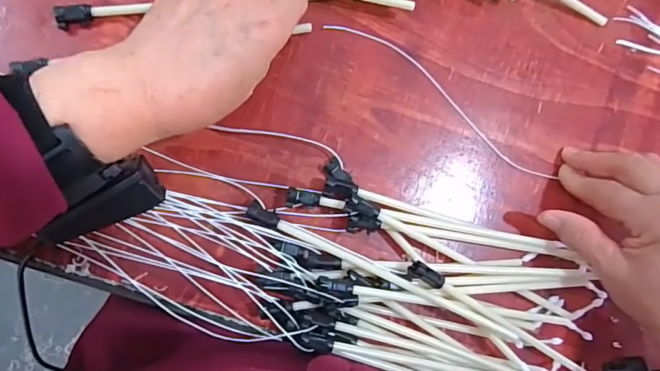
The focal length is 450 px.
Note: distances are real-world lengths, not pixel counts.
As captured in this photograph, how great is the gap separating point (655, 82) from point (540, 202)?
0.138 meters

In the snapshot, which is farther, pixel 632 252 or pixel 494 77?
pixel 494 77

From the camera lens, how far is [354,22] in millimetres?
345

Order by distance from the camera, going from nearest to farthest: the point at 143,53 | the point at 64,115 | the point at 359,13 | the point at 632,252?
the point at 64,115, the point at 143,53, the point at 632,252, the point at 359,13

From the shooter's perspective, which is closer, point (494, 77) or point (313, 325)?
point (313, 325)

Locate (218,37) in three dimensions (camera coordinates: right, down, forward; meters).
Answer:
(-0.061, -0.079, 0.248)

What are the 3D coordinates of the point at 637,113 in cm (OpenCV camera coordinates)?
(24.5, -5.7, 37.1)

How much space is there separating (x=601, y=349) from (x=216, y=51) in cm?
36.1

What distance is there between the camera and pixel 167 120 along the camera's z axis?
0.805ft

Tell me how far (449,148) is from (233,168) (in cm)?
16.3

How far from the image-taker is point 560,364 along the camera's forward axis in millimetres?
341

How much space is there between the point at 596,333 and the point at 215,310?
0.978 ft

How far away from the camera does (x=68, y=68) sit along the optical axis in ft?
0.743

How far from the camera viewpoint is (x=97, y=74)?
0.228 metres

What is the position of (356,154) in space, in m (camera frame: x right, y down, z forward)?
(0.019, -0.023, 0.340)

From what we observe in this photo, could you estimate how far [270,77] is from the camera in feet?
1.097

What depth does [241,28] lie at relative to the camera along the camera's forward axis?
9.90 inches

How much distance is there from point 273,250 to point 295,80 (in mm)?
124

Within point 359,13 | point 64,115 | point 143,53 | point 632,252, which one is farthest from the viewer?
point 359,13

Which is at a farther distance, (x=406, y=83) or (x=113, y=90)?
(x=406, y=83)

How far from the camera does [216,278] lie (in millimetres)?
318

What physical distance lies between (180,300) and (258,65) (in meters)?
0.171

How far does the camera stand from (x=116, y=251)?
31.1 centimetres
